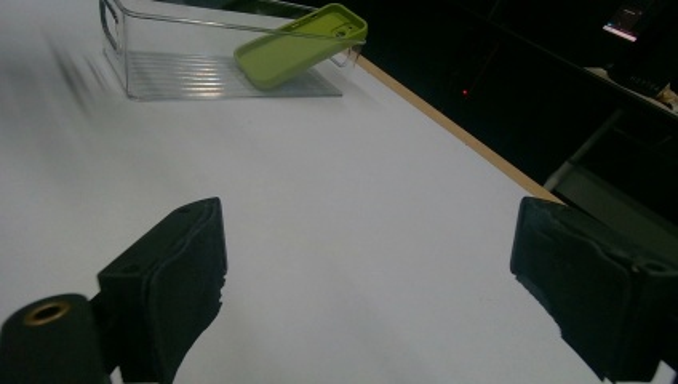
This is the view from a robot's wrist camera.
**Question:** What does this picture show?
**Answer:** It shows a white tabletop seen between two dark gripper fingers, with a clear plastic bin holding a green object near the top.

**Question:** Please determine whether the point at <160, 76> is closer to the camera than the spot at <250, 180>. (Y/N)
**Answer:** N

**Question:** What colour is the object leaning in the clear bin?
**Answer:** It is yellowish green.

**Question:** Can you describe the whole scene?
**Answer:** Two dark gripper fingers reach in from the lower left and right over a mostly empty white table. A clear plastic bin with a green, rounded object leaning in it sits near the far edge. Beyond the table the background is very dark, with a small red light and a lit patch at the upper right.

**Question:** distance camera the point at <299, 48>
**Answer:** The depth is 373 mm.

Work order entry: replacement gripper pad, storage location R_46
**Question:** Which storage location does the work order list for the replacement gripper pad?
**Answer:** The storage location listed is R_46.

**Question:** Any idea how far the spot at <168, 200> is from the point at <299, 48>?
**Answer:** About 227 mm apart.

